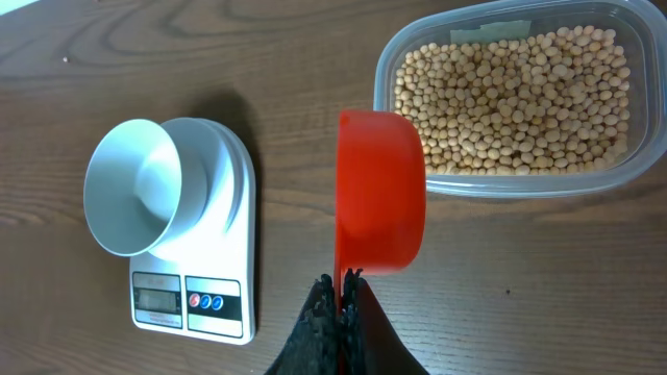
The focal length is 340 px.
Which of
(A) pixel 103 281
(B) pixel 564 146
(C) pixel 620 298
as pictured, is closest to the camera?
(B) pixel 564 146

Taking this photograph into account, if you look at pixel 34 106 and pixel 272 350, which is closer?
pixel 272 350

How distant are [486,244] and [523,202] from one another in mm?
42

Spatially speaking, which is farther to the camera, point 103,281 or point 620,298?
point 103,281

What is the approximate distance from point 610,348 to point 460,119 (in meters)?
0.185

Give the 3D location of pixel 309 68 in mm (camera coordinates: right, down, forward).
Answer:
(-21, -116, 334)

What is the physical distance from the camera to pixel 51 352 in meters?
0.430

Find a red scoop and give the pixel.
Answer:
(383, 193)

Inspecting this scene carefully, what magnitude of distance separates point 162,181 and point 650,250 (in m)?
0.401

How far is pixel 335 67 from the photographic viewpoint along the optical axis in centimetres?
32.4

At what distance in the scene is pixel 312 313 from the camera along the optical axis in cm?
7.7

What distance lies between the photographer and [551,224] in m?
0.246

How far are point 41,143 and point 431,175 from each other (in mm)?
557

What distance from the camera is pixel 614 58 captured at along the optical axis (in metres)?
0.200

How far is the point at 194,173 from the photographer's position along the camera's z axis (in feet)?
0.961

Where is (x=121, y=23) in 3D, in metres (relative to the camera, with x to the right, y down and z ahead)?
(-0.279, -0.217, 0.448)

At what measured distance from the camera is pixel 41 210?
0.468 metres

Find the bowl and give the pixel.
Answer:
(134, 188)

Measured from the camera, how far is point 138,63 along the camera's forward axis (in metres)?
0.427
